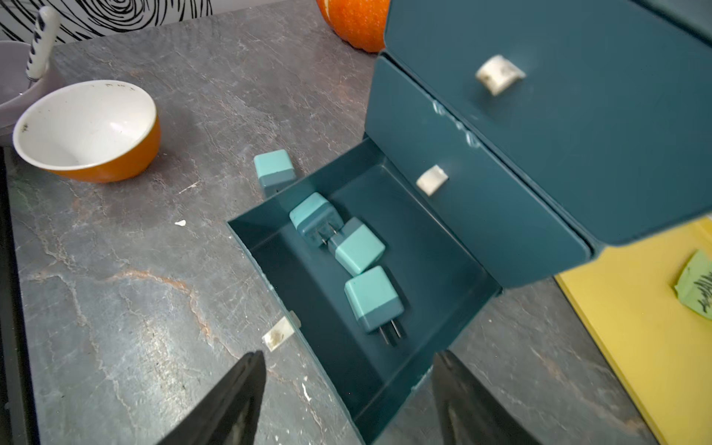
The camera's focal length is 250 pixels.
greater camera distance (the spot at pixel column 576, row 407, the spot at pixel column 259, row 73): spot at pixel column 259, row 73
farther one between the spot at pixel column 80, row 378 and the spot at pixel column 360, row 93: spot at pixel column 360, row 93
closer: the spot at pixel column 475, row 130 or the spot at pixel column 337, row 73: spot at pixel column 475, row 130
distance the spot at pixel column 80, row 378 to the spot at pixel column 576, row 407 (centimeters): 43.3
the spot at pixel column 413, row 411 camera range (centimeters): 21.6
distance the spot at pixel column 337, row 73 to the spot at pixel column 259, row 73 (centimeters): 12.5
